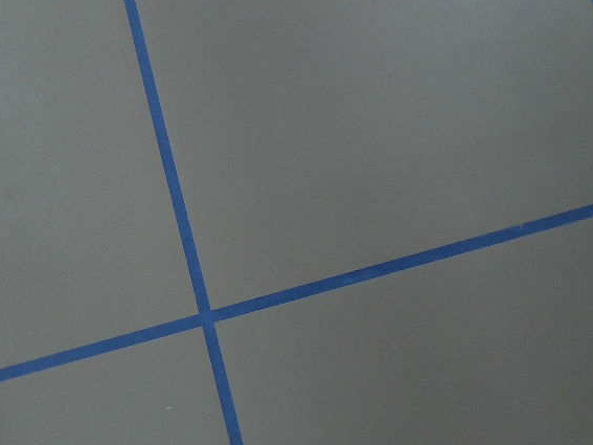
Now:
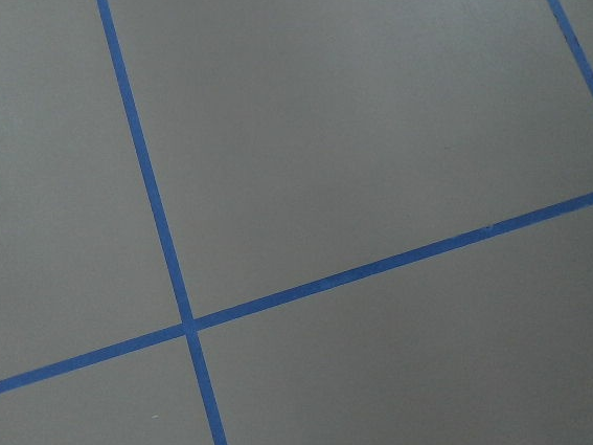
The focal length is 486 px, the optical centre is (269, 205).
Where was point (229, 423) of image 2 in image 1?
[244, 417]
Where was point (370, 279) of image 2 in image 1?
[393, 275]
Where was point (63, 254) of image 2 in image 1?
[78, 239]
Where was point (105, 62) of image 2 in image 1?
[125, 41]
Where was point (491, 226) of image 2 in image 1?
[520, 226]
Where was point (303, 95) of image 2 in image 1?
[330, 83]
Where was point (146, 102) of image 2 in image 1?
[167, 84]
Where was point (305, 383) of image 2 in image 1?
[323, 380]
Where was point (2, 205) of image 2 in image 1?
[17, 187]
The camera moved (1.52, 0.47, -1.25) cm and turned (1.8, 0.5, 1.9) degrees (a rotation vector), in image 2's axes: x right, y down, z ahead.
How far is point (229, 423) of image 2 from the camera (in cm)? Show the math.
Same point in image 1: (244, 417)
Lens distortion: small
Corrected for the turn = (244, 417) rotated by (-1.8, -0.5, -1.9) degrees = (247, 436)
Parallax in x = 247 − 229 = 18 px
Pixels from centre = 247 − 269 = -22 px
Depth = (focal length × move right − pixels from centre × move ahead) ÷ parallax = (486 × 1.52 − (-22) × (-1.25)) ÷ 18 = (738.72 − 27.5) ÷ 18 = 711.22 ÷ 18 = 39.5 cm
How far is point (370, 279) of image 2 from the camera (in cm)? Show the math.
Same point in image 1: (393, 275)
Lens distortion: small
Corrected for the turn = (393, 275) rotated by (-1.8, -0.5, -1.9) degrees = (392, 286)
Parallax in x = 392 − 370 = 22 px
Pixels from centre = 392 − 269 = 123 px
Depth = (focal length × move right − pixels from centre × move ahead) ÷ parallax = (486 × 1.52 − 123 × (-1.25)) ÷ 22 = (738.72 − (-153.75)) ÷ 22 = 892.47 ÷ 22 = 40.6 cm
